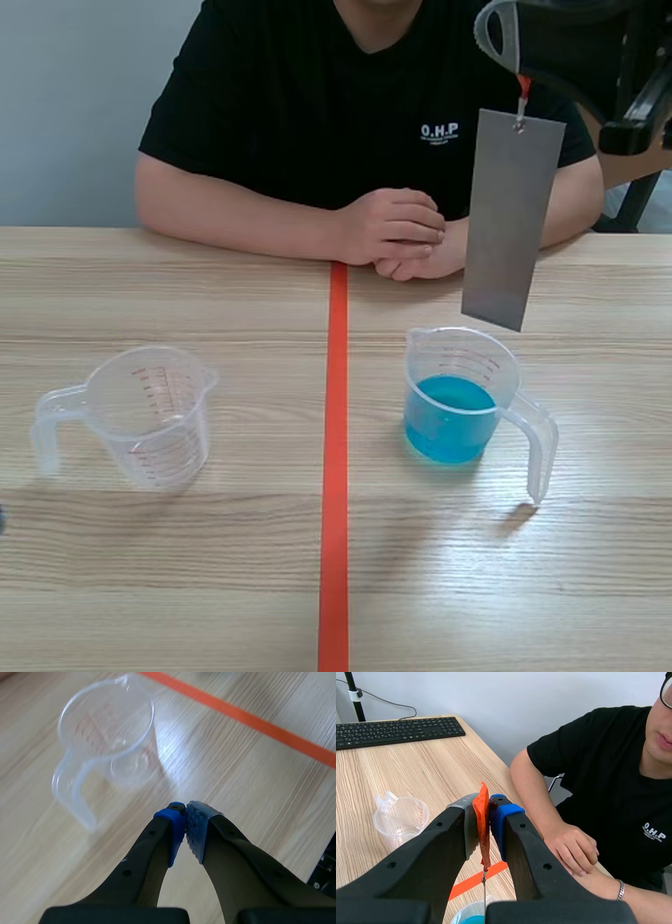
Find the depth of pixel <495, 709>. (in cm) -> Around 83.0 centimeters.
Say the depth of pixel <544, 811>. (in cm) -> Around 51.0 centimeters.
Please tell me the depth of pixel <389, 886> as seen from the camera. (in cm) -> Around 5.4 centimeters.
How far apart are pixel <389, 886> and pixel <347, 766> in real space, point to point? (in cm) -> Around 63.6 centimeters.
